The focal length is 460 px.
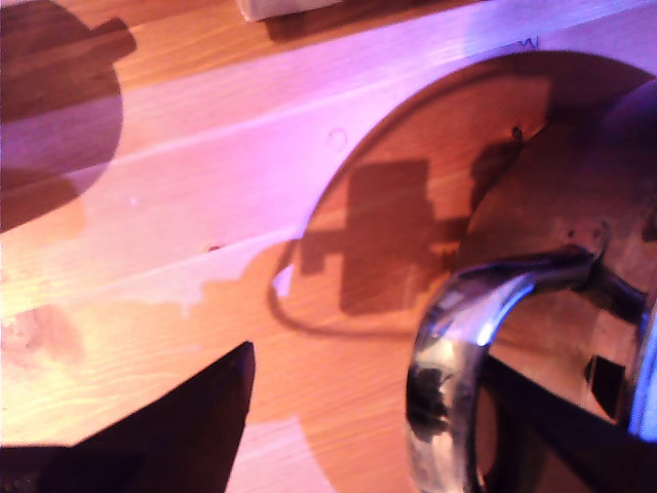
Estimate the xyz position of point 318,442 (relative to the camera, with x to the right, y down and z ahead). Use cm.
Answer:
(-1.0, 8.4, 21.1)

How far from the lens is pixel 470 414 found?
3.79 inches

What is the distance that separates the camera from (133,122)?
18.4cm

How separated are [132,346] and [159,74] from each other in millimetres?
111

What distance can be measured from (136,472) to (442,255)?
16.2 cm

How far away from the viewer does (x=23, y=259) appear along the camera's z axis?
18.3cm

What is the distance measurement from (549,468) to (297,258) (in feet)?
0.446

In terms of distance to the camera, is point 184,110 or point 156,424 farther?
point 184,110

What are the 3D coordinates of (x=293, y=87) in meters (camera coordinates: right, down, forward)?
(-0.019, -0.069, 0.192)

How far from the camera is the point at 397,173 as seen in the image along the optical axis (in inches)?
7.99

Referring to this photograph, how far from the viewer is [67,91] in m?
0.179

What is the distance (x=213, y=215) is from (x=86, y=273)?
5.5cm

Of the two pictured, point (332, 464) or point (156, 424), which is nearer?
point (156, 424)

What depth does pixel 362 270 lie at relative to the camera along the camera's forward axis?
0.674 feet

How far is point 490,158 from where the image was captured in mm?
209

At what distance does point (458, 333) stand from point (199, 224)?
130 mm

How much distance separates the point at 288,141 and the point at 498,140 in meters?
0.093

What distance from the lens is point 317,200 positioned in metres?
0.199

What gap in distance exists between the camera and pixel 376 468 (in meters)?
0.216

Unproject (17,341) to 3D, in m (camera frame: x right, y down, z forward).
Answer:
(-0.129, 0.034, 0.186)
